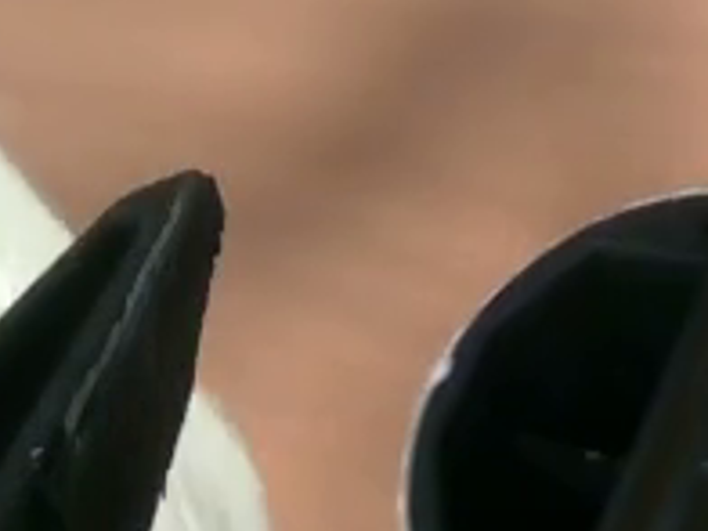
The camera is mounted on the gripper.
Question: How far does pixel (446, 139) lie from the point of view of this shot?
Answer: 70.4 centimetres

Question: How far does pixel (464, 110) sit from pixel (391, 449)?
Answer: 22.8 centimetres

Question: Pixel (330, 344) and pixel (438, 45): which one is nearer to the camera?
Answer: pixel (330, 344)

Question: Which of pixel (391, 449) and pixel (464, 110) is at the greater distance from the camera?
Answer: pixel (464, 110)

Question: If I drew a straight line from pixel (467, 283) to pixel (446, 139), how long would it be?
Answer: 11.6 centimetres

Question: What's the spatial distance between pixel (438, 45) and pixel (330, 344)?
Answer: 22.7 centimetres

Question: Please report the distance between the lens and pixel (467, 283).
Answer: 62.5 centimetres

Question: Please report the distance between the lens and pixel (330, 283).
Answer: 67.8 centimetres

